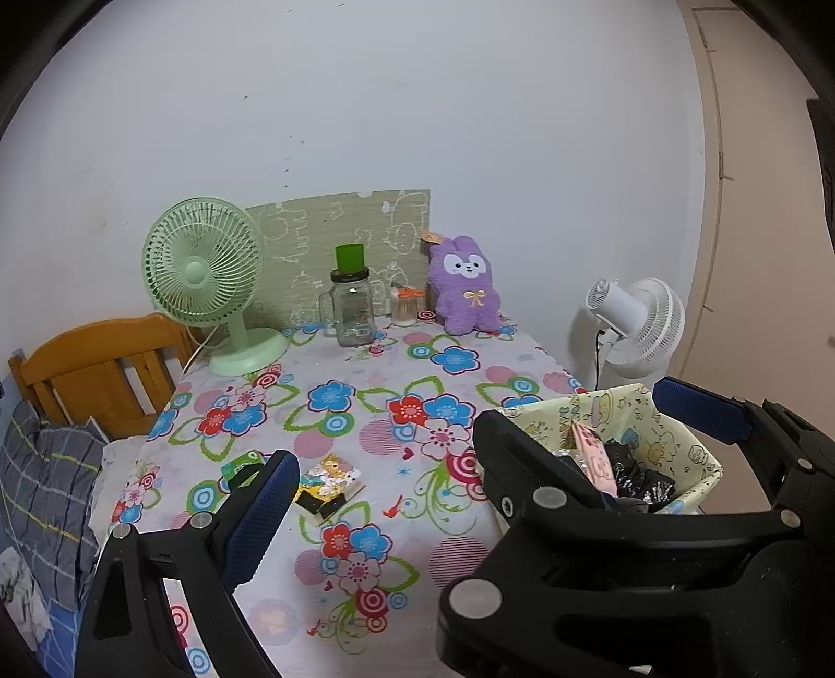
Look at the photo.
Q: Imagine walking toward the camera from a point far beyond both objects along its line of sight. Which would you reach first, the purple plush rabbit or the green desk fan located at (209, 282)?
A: the purple plush rabbit
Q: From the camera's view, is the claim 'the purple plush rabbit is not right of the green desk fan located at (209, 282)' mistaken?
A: yes
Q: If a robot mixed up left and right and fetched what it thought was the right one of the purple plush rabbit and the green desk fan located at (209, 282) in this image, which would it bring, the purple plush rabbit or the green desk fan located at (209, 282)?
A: the green desk fan
